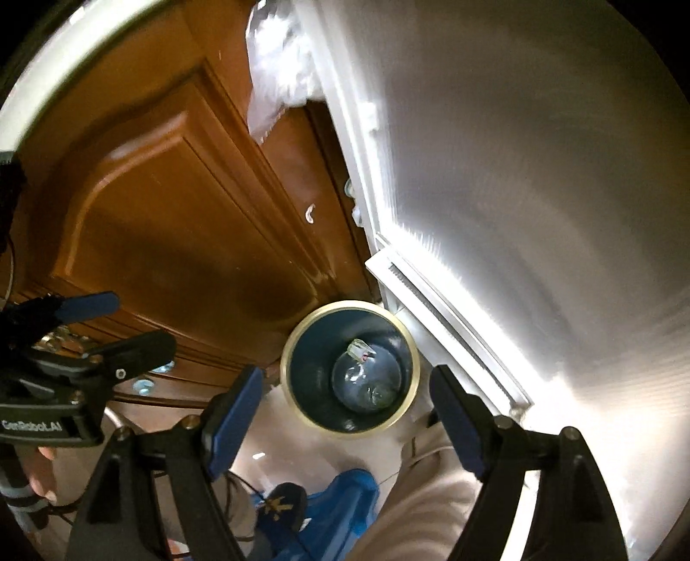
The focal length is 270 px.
[request] If I'm looking through this camera, how far away is the spot at 424,413? Give it in cm.
[reply] 59.0 centimetres
[request] If I'm looking through this camera, how far away is the spot at 275,130? Give it in cm.
[reply] 18.7 centimetres
[request] If I'm looking through this camera, how far away is the spot at 500,143? Give it in cm.
[reply] 9.1 centimetres
[request] If I'm looking through this camera, how far away is the spot at 406,269? Give it in cm.
[reply] 28.1 centimetres
